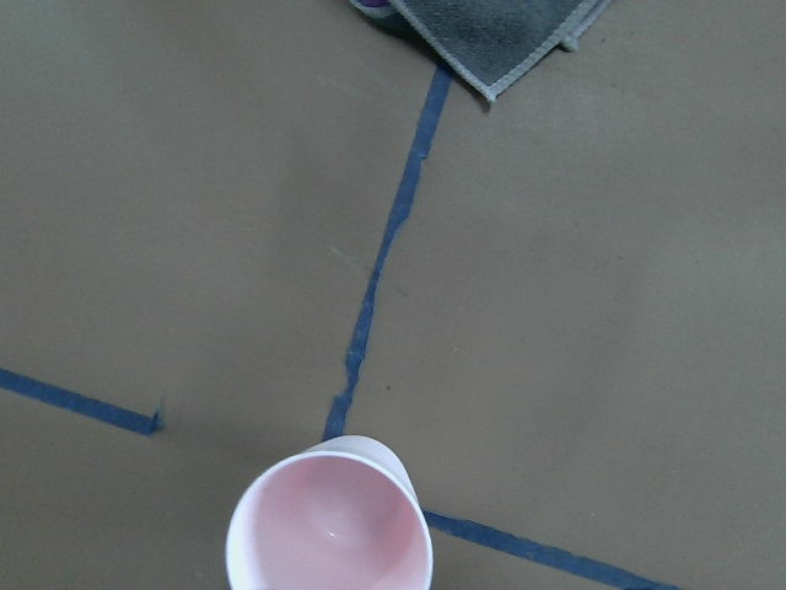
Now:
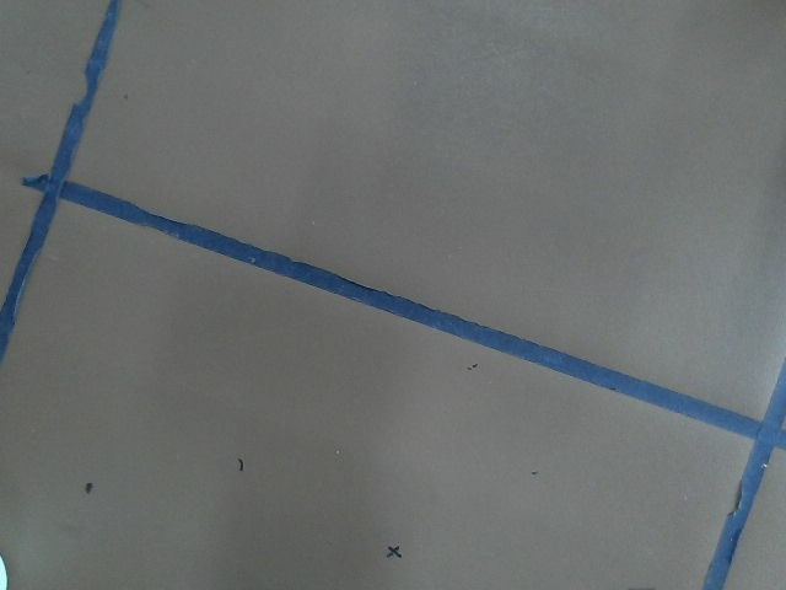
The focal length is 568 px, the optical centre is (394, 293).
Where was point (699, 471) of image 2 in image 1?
out of view
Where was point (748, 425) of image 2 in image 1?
out of view
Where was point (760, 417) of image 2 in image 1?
out of view
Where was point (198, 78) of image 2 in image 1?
[461, 365]
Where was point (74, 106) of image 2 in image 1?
[335, 398]
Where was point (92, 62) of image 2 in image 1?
[352, 353]
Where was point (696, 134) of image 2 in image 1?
out of view
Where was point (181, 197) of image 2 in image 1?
[450, 490]
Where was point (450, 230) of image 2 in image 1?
[736, 516]
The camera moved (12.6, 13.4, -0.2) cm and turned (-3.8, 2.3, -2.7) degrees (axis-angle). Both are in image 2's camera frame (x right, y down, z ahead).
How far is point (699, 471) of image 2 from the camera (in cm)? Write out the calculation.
In image 1: out of view, so can't triangulate
Estimated depth ≈ 30.1 cm
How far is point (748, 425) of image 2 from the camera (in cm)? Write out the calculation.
In image 1: out of view, so can't triangulate
Estimated depth ≈ 30.1 cm
